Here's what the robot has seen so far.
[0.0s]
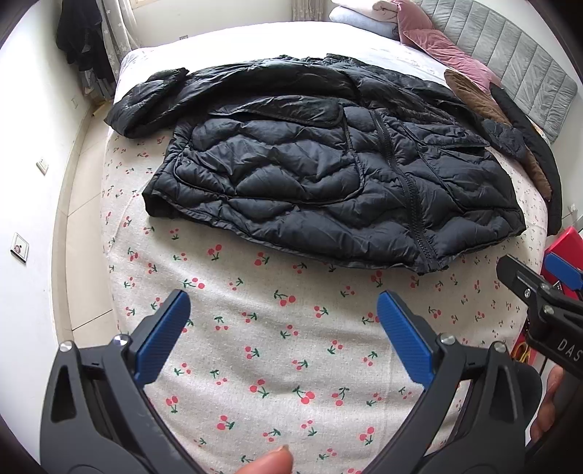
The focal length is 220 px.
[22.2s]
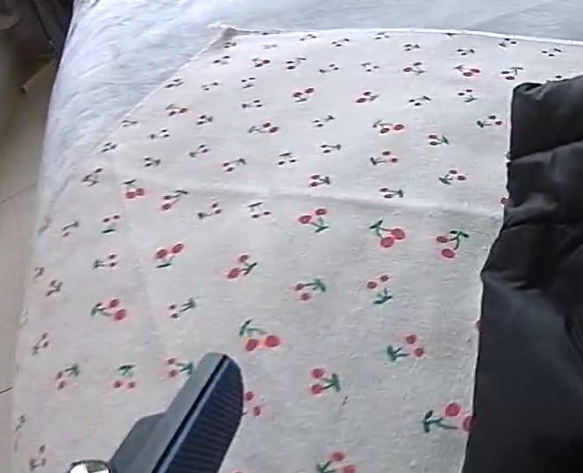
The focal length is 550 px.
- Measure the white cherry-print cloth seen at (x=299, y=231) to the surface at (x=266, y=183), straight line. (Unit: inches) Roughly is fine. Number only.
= 2
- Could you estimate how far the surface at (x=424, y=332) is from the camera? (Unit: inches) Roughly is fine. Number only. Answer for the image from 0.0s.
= 3
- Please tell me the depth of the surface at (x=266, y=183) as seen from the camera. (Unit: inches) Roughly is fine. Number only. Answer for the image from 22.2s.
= 11
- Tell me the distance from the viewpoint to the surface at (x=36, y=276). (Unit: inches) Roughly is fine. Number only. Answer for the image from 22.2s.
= 11
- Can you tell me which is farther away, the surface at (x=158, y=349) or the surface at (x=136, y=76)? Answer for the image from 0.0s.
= surface at (x=136, y=76)
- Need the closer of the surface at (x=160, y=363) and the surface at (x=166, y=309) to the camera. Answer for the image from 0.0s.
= surface at (x=160, y=363)
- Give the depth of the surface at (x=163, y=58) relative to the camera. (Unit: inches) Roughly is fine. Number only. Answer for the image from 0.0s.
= 26
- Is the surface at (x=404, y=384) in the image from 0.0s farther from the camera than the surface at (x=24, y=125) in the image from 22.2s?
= No.
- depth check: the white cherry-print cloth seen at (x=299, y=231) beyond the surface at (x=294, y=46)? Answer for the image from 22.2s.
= No.
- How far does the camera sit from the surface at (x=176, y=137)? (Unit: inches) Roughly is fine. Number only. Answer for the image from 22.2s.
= 13
